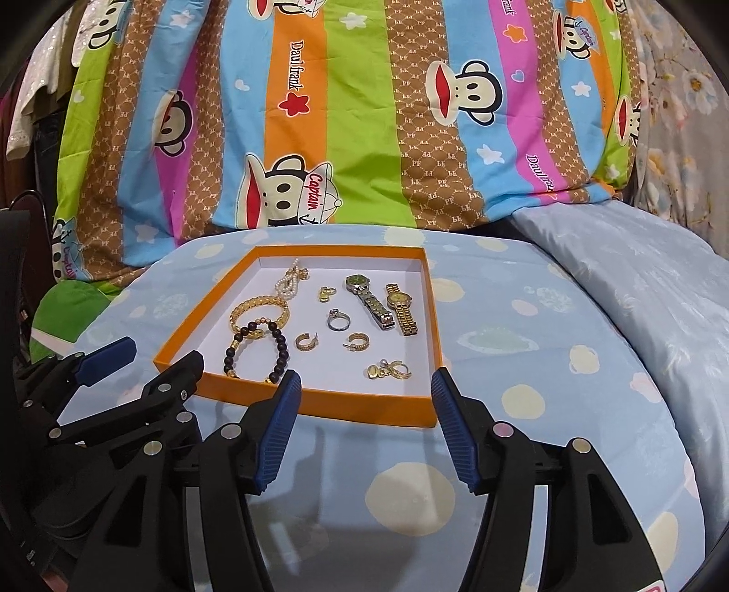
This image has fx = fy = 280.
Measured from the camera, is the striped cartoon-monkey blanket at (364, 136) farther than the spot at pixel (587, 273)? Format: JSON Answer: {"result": true}
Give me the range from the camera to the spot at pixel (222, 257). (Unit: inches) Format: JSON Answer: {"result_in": 15.0}
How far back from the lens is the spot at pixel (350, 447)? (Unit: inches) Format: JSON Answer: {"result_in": 6.1}
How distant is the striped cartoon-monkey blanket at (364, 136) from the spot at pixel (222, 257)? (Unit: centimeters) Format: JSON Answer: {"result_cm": 36.4}
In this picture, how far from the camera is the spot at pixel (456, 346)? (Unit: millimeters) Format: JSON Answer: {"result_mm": 223}
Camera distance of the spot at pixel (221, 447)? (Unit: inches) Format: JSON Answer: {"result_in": 2.6}
